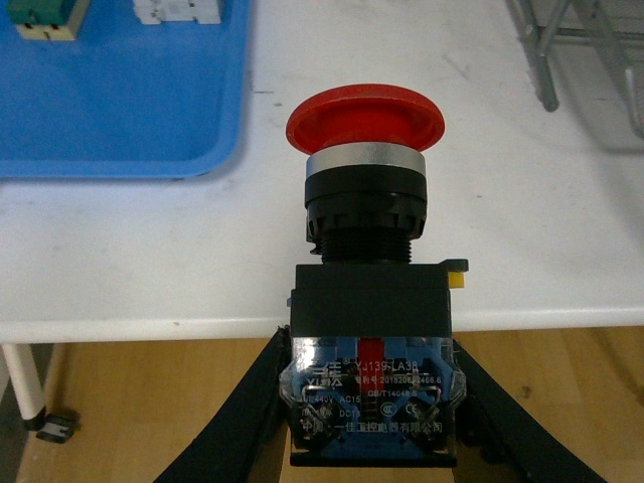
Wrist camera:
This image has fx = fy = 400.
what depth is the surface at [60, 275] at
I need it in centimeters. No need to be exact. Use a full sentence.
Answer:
The distance from the camera to the surface at [60, 275] is 27 centimeters.
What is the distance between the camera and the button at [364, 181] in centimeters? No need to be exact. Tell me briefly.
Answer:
The button at [364, 181] sits 8 centimeters from the camera.
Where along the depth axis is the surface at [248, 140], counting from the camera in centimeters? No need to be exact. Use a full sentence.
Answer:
The image puts the surface at [248, 140] at a depth of 33 centimeters.
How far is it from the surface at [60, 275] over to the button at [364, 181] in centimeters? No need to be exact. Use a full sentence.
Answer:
The surface at [60, 275] and the button at [364, 181] are 26 centimeters apart.
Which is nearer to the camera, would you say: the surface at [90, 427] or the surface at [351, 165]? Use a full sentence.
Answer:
Of the surface at [351, 165] and the surface at [90, 427], the one nearer the lens is the surface at [351, 165].
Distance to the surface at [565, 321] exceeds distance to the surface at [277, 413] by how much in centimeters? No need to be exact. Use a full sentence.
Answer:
The surface at [565, 321] is farther from the camera than the surface at [277, 413] by 20 centimeters.
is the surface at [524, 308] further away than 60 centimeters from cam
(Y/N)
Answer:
N
